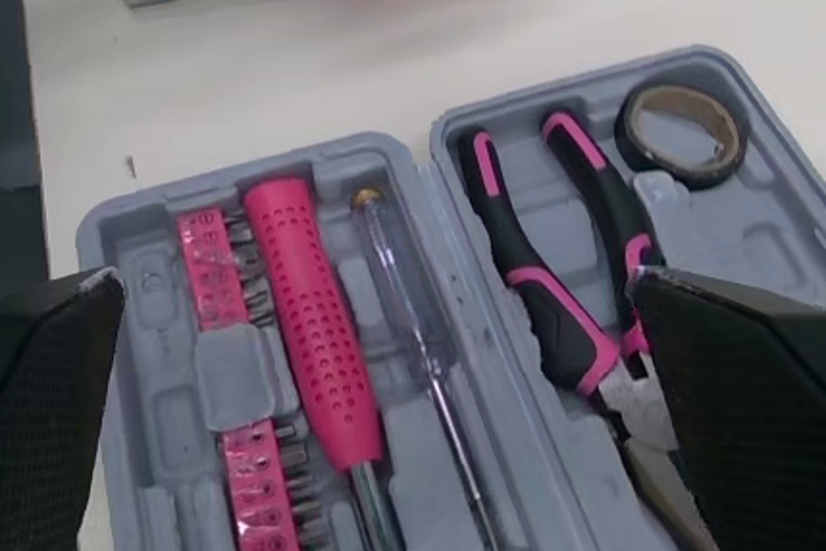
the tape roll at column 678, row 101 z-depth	0.276 m
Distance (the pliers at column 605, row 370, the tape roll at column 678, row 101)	0.113 m
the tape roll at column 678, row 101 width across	0.044 m
